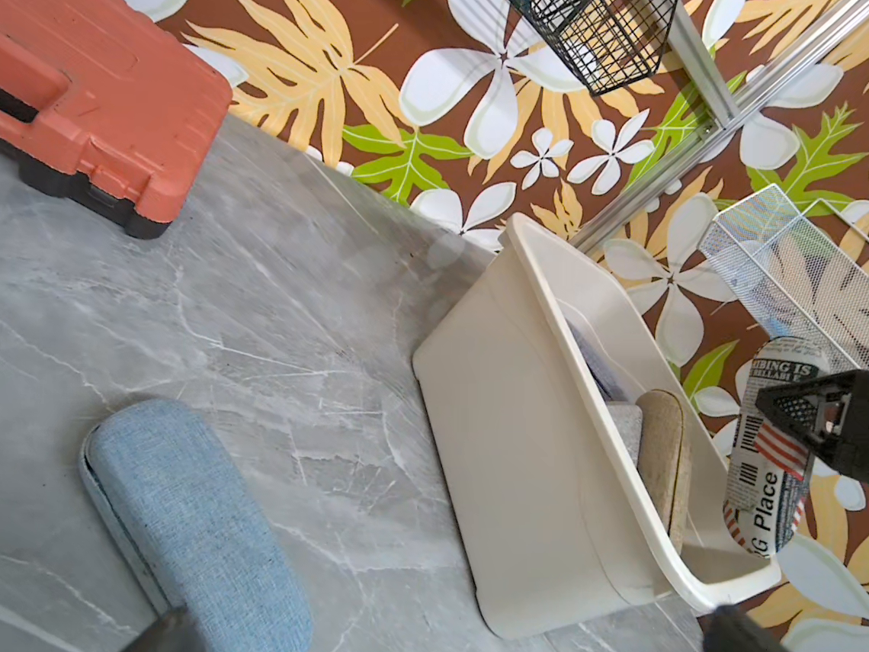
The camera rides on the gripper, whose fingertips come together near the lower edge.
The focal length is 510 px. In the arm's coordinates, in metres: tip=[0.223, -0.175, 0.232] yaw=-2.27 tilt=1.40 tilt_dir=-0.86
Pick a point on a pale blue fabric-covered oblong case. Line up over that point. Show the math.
Pale blue fabric-covered oblong case: at (195, 545)
Spot straight below the gripper: below the picture
Offset right in the picture ≈ 0.001 m
Offset up in the picture ≈ 0.099 m
Picture right, in the arm's axes = (cos(yaw), sin(yaw)) = (cos(-2.27), sin(-2.27)) = (-0.644, -0.765)
Picture up, in the arm's axes = (-sin(yaw), cos(yaw)) = (0.765, -0.644)
Move = offset right · picture right + offset up · picture up = 0.001 · (-0.644, -0.765) + 0.099 · (0.765, -0.644) = (0.075, -0.065) m
Goal = tip + move = (0.223, -0.175) + (0.075, -0.065) = (0.298, -0.240) m
Length of the move = √(0.075² + (-0.065)²) = 0.099 m
Already lined up (within 0.02 m)? 0.099 ≥ 0.02, so no
